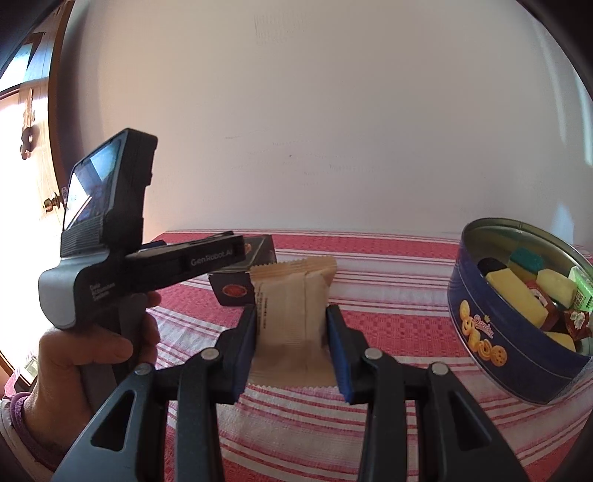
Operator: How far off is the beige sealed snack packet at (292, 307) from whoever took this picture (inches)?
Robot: Looks like 4.1 in.
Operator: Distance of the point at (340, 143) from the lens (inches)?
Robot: About 13.2 in.
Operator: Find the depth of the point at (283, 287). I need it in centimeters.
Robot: Somewhere near 11.0 cm.
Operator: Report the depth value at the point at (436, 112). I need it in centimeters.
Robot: 25.6 cm, roughly.
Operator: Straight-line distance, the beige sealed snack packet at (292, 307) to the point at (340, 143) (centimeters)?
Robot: Roughly 31.9 cm in a straight line.
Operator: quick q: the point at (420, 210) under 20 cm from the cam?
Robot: nope
